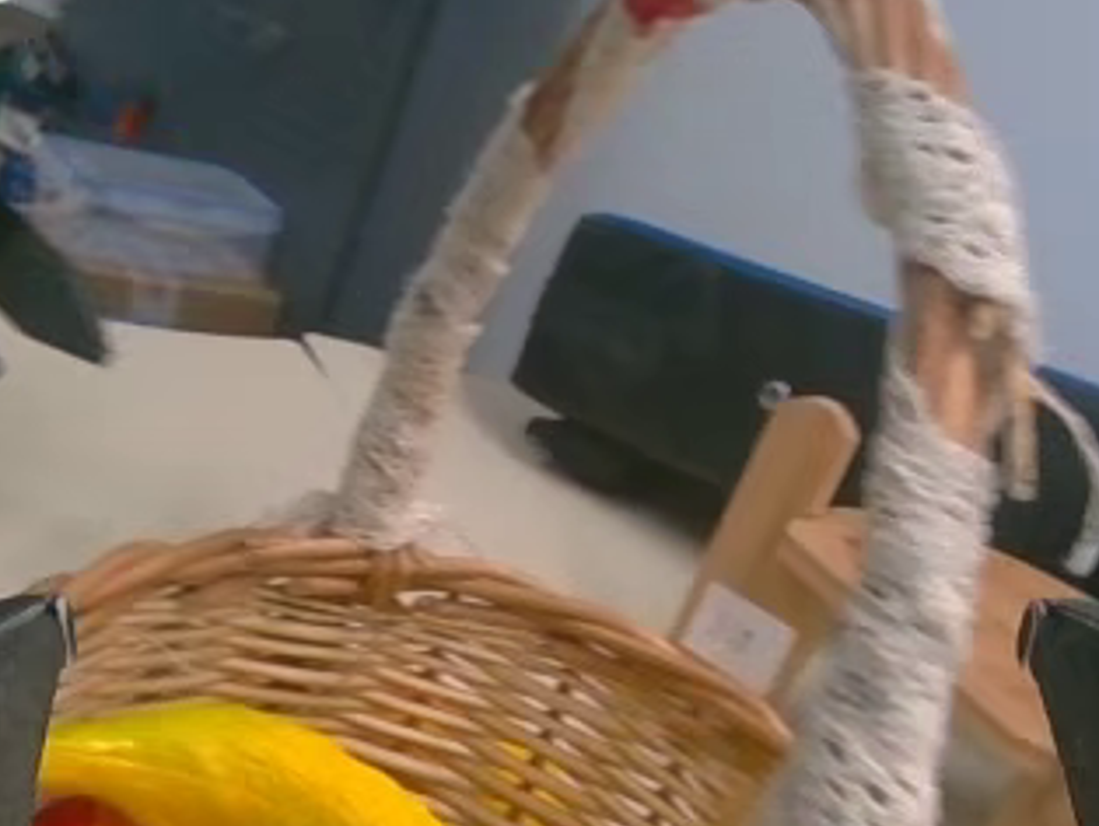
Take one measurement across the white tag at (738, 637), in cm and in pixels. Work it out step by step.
Physical size ≈ 4.1 cm
Edges: (693, 608), (781, 664)
Size in pixels = √((781 − 693)² + (664 − 608)²) = 104 px
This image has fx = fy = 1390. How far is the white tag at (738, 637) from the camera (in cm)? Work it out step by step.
Depth = focal length × physical size ÷ size in pixels = 1390 × 4.1 ÷ 104 = 54.8 cm
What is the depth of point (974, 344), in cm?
16.4
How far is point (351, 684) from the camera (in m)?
0.344
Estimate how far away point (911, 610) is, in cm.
15.7
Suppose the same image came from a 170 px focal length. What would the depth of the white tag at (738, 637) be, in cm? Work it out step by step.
Depth = focal length × physical size ÷ size in pixels = 170 × 4.1 ÷ 104 = 6.7 cm
